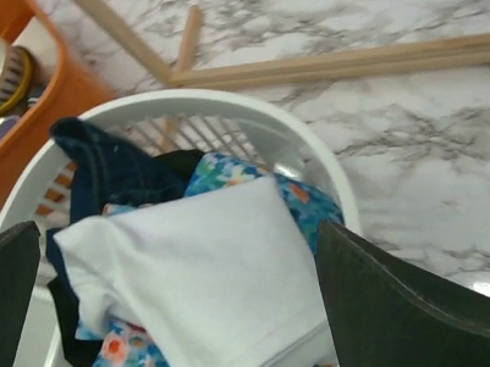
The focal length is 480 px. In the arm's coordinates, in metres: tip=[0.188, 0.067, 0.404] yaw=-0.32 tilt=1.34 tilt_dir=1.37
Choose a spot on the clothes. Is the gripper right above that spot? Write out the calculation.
Clothes: pixel (192, 288)
Going straight down, the gripper lands at: (382, 336)
Gap right in the image: about -0.110 m
Gap up in the image: about 0.029 m
Image right, in the arm's axes = (cos(yaw), sin(yaw)) = (cos(-0.32), sin(-0.32)) = (0.949, -0.315)
Image up, in the arm's axes = (-sin(yaw), cos(yaw)) = (0.315, 0.949)
Move = gap right * image right + gap up * image up = -0.110 * (0.949, -0.315) + 0.029 * (0.315, 0.949) = (-0.095, 0.062) m
New position = tip + move = (0.188, 0.067) + (-0.095, 0.062) = (0.093, 0.129) m
Length of the move = sqrt((-0.095)^2 + 0.062^2) = 0.113 m
Lined up (within 0.02 m)? 0.113 >= 0.02, so no
